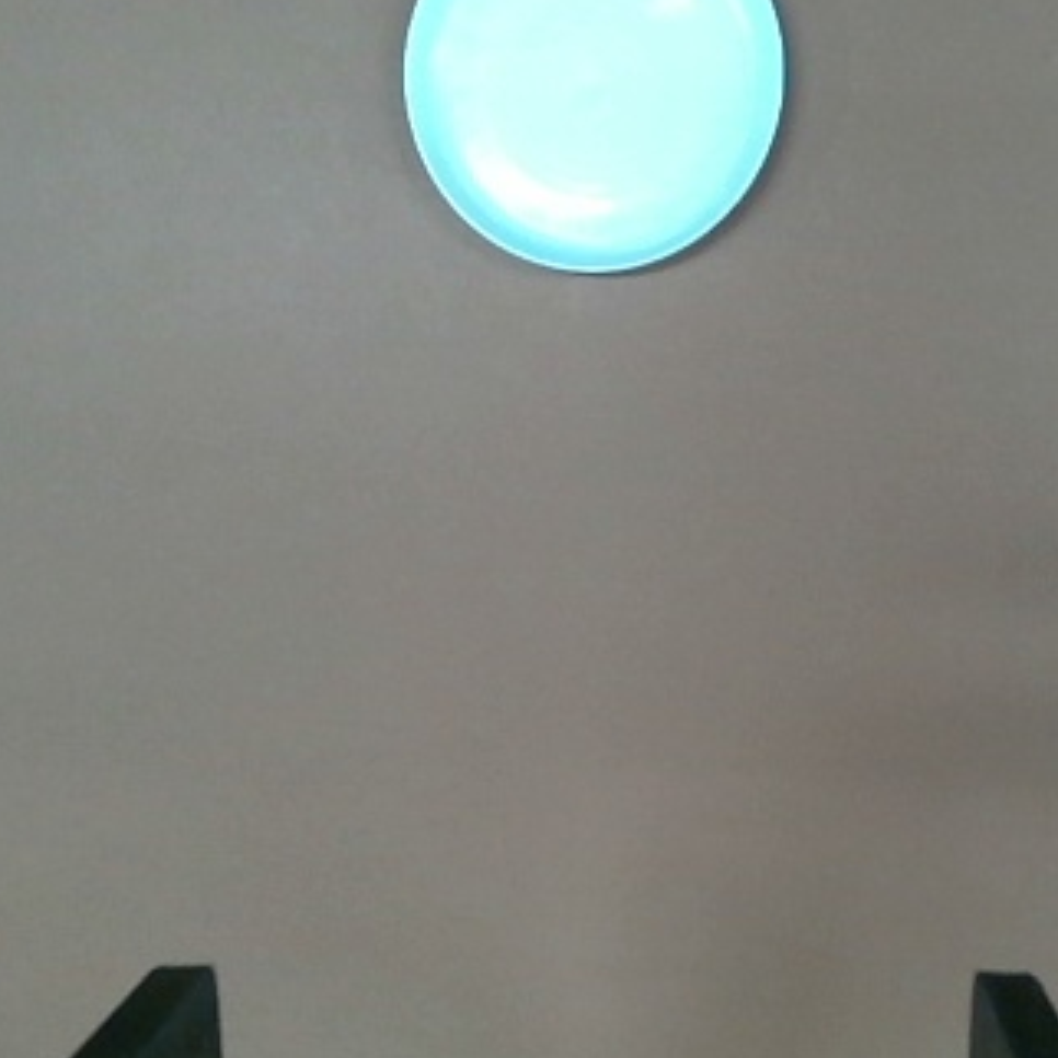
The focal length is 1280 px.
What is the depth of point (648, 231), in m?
0.633
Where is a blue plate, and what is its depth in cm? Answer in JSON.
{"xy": [593, 64], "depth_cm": 62.6}
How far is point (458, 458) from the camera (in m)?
0.669
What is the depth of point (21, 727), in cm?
70.8
